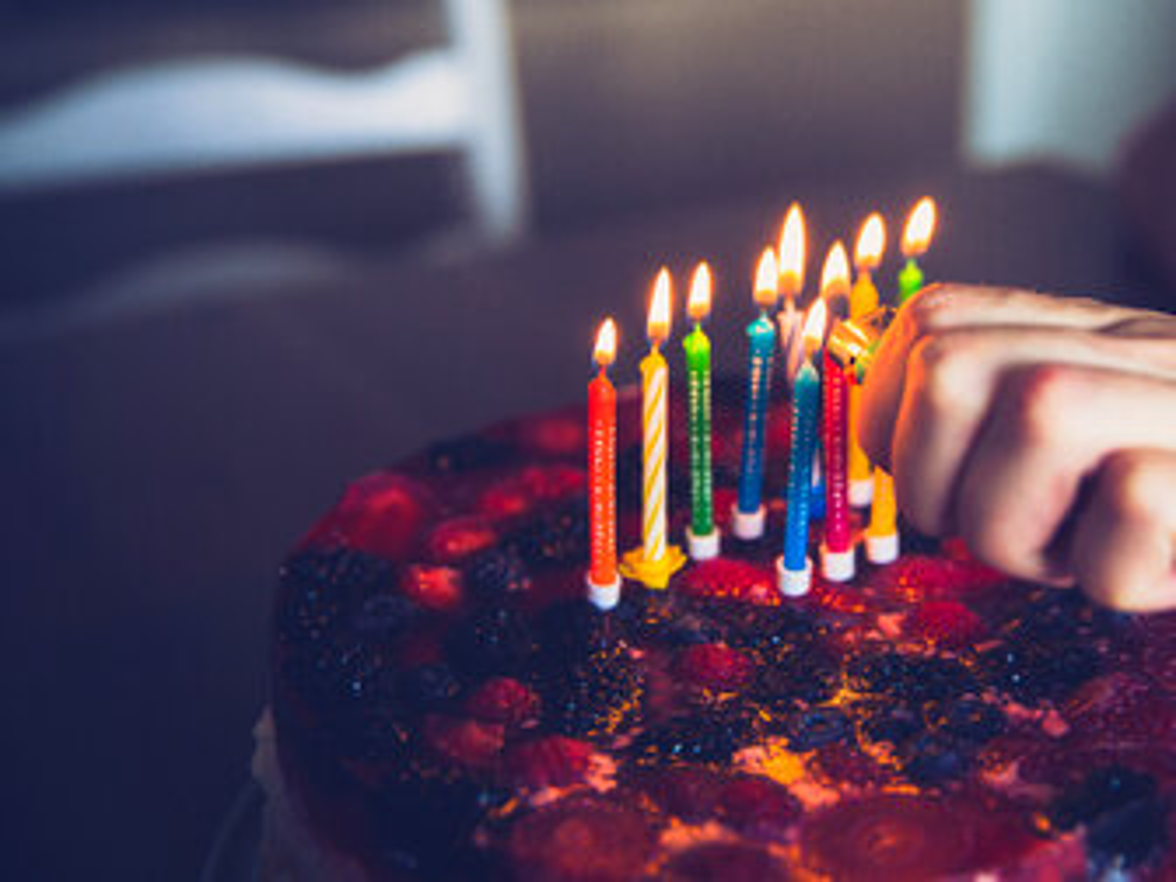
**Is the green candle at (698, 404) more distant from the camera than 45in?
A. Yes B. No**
B. No

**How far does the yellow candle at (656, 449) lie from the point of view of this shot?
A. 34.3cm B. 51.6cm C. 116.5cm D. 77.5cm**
B. 51.6cm

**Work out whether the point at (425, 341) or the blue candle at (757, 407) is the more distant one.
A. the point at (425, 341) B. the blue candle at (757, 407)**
A. the point at (425, 341)

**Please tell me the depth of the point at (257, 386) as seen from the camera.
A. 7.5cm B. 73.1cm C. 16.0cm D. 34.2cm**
B. 73.1cm

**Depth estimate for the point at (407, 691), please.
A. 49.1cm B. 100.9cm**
A. 49.1cm

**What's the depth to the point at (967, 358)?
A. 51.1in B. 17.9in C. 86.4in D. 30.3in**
B. 17.9in

